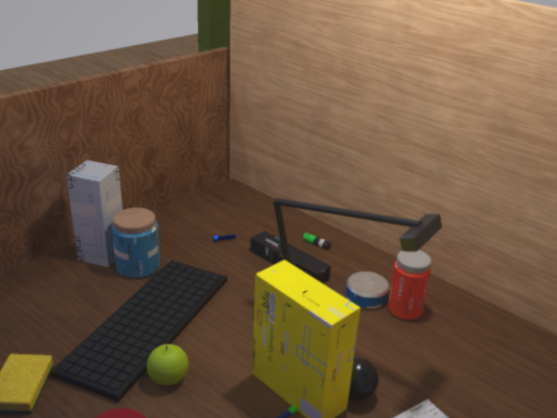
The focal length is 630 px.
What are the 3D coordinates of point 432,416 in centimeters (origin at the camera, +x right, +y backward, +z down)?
(23.9, -96.0, 32.2)

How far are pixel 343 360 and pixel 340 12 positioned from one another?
707 mm

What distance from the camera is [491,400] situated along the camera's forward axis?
1.007 meters

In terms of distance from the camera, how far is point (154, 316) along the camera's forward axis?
3.726ft

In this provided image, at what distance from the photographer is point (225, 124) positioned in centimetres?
162.1

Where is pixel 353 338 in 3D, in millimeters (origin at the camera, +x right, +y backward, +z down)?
(110, -905, 188)

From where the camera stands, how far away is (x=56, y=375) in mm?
1010

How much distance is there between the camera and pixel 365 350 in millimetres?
1102

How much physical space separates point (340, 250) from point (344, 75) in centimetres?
38.0

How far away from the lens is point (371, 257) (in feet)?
4.478

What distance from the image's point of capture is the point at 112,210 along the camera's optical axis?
1264 mm

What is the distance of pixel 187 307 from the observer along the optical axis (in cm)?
116.0

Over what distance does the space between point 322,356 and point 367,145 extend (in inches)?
22.47

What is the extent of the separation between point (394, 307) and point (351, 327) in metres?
0.313
